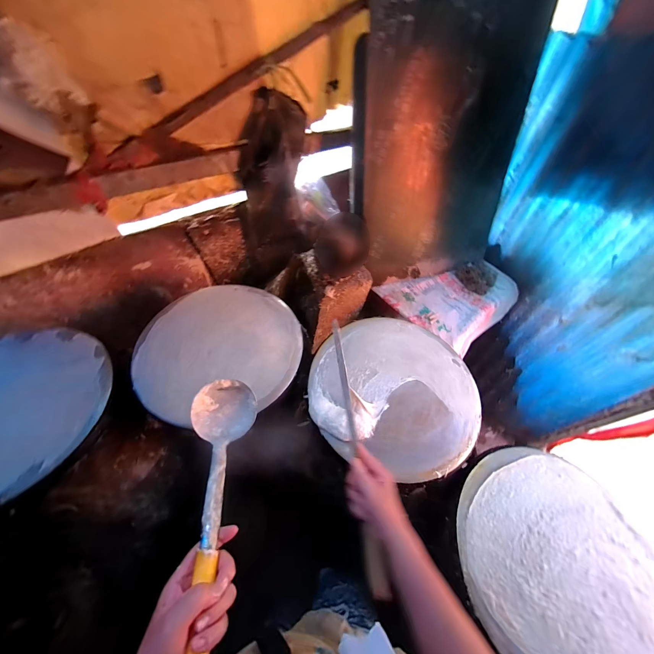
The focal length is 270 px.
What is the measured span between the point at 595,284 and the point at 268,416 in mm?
1144

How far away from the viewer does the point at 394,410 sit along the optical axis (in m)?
0.570

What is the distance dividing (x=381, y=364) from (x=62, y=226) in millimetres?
907

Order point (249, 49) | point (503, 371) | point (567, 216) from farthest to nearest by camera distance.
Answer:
point (503, 371) → point (567, 216) → point (249, 49)

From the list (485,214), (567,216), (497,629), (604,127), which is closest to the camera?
(497,629)

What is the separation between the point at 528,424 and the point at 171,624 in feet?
4.884

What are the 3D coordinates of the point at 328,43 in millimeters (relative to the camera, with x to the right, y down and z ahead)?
(3, -700, 678)

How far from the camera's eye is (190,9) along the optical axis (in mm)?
497

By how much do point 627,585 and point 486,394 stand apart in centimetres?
94.6

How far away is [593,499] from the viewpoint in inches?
21.53

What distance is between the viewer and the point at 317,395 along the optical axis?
0.600 m

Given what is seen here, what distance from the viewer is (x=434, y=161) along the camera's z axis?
2.692 ft

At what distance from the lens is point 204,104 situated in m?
0.617

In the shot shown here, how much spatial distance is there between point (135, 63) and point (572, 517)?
118.0 cm

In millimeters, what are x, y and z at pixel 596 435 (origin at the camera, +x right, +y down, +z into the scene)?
(1033, 416, 1051)

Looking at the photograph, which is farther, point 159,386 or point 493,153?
point 493,153

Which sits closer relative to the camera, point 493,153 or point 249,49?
point 249,49

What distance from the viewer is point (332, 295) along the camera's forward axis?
0.850m

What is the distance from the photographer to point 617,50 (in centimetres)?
63.5

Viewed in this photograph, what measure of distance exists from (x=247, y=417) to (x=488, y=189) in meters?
0.997

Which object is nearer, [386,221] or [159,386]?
[159,386]

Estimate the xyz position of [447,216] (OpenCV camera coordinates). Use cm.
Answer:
(40.6, -37.2, 92.5)

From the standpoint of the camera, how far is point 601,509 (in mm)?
539
